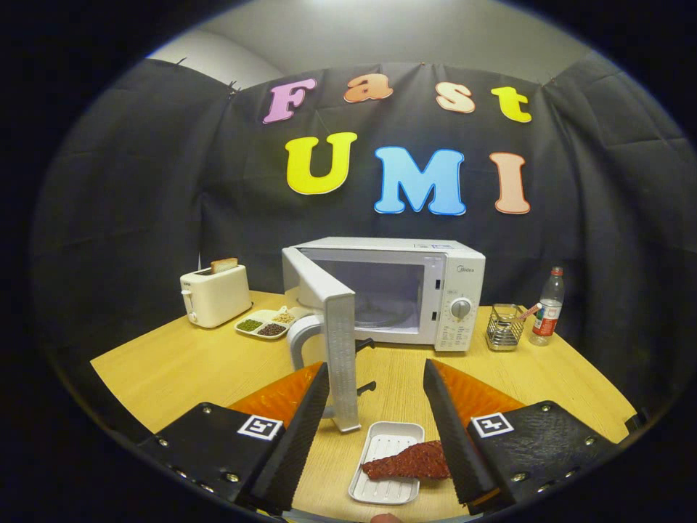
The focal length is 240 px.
Question: Camera distance of the point at <466, 329>? In inches, please.
Answer: 15.9 inches

Question: The point at <196, 165> and the point at <466, 329>: distance? In inches, please.
Answer: 48.5 inches

Question: Which is nearer to us in this shot, the point at <248, 400> or the point at <196, 165>?
Answer: the point at <248, 400>

Question: Of the point at <568, 319> and the point at <184, 356>, which lies nearer to the camera?
Answer: the point at <184, 356>

